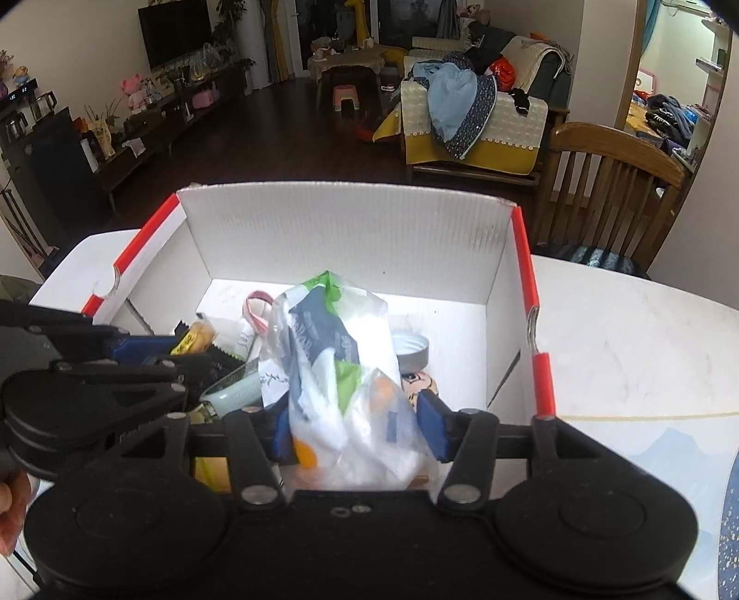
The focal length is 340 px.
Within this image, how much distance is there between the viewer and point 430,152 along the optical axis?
5.066 ft

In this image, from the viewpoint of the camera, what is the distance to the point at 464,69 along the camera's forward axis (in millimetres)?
1310

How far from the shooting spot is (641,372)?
242 mm

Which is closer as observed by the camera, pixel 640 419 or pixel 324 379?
pixel 324 379

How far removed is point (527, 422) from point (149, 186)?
2.729 meters

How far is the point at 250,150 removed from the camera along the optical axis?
7.345 feet

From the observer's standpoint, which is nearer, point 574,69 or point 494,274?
point 494,274

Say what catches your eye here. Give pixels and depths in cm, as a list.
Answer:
- tissue pack (333, 369): 12.3 cm

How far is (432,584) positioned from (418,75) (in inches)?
76.18

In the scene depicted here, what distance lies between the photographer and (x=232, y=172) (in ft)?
6.679

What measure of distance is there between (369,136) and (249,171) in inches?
32.42

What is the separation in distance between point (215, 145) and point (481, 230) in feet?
9.341

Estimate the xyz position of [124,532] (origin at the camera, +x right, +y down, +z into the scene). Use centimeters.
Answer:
(-3.9, 3.5, 3.7)

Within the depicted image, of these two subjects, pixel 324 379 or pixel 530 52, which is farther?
pixel 530 52

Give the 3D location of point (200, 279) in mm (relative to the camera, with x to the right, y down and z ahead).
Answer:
(-160, -35, 314)

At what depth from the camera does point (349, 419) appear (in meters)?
0.116

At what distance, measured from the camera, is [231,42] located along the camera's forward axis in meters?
2.907

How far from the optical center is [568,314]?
28.9 cm
